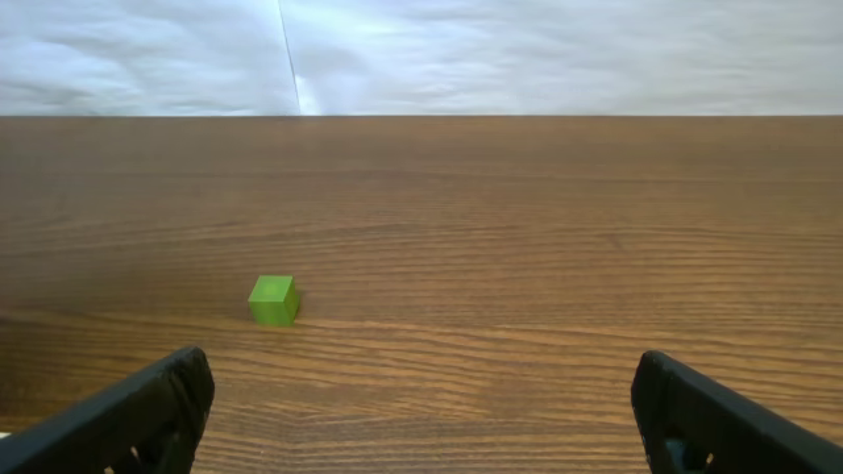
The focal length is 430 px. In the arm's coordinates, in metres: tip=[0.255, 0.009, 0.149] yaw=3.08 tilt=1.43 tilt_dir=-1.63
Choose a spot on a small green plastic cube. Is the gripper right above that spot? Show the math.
Small green plastic cube: pixel (273, 300)
Spot straight below the gripper: below the picture
Gap right in the picture ≈ -0.114 m
Gap up in the picture ≈ 0.163 m
Picture right, in the arm's axes = (cos(yaw), sin(yaw)) = (cos(3.08), sin(3.08)) = (-0.998, 0.062)
Picture up, in the arm's axes = (-sin(yaw), cos(yaw)) = (-0.062, -0.998)
Move = gap right × picture right + gap up × picture up = -0.114 × (-0.998, 0.062) + 0.163 × (-0.062, -0.998) = (0.104, -0.170) m
New position = tip + move = (0.255, 0.009) + (0.104, -0.170) = (0.359, -0.161) m
Length of the move = √(0.104² + (-0.170)²) = 0.199 m
Lined up (within 0.02 m)? 0.199 ≥ 0.02, so no
